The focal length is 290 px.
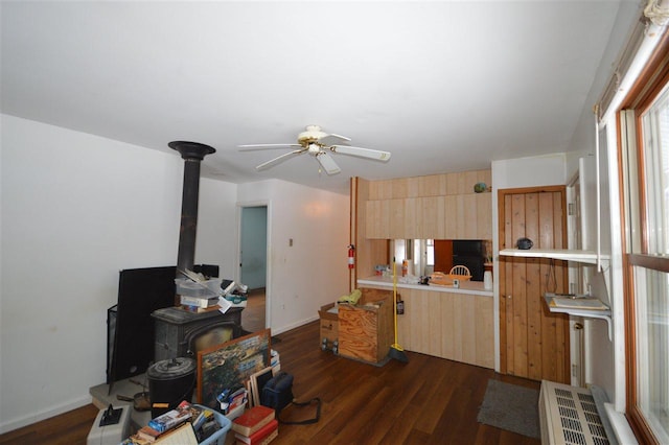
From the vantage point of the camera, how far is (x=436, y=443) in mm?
2123

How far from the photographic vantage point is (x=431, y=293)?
3.73 metres

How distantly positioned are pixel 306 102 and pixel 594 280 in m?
2.20

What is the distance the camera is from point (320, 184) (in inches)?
193

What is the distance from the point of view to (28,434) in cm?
220

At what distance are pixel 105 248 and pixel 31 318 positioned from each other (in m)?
0.73

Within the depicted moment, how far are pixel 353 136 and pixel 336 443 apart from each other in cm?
245

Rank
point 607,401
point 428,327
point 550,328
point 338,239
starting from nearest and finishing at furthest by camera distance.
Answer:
point 607,401
point 550,328
point 428,327
point 338,239

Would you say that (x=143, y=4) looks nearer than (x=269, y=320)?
Yes

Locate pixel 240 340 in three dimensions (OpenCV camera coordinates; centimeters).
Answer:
(-86, 108, 261)

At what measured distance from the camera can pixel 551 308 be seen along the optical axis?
58.8 inches

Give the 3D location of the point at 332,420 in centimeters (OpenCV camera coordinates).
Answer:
(-1, 165, 237)

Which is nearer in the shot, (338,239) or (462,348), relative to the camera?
(462,348)

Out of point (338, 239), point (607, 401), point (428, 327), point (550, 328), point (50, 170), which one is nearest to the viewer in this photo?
point (607, 401)

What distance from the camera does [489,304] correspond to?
11.1ft

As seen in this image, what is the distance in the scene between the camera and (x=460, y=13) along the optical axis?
117cm

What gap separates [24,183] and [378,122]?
291 centimetres

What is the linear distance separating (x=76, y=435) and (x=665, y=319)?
3.63 m

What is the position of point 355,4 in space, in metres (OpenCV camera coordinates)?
(0.09, -0.87, 1.14)

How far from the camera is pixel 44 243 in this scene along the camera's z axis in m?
2.41

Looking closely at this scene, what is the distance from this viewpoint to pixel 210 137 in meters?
2.64

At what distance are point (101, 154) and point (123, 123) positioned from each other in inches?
24.8

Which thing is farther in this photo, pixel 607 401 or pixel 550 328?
pixel 550 328
